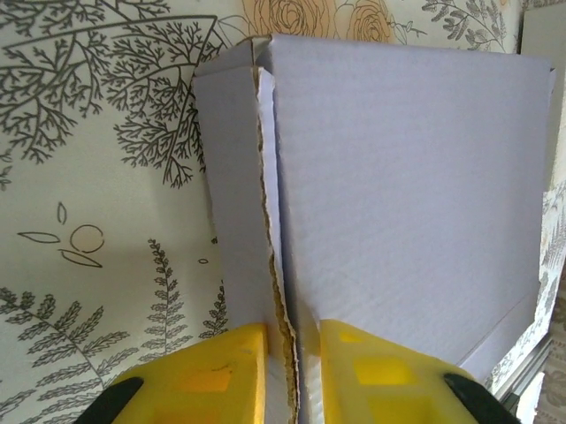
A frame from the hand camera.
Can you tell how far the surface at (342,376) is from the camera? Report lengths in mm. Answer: roughly 63 millimetres
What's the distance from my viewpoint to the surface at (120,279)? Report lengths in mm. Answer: roughly 91 millimetres
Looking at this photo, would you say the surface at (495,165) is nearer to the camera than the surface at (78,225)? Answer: no
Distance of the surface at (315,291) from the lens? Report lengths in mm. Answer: roughly 89 millimetres
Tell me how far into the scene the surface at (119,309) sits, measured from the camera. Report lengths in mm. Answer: roughly 93 millimetres
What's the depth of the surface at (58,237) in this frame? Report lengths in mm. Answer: roughly 80 millimetres
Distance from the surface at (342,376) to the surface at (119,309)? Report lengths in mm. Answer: roughly 63 millimetres
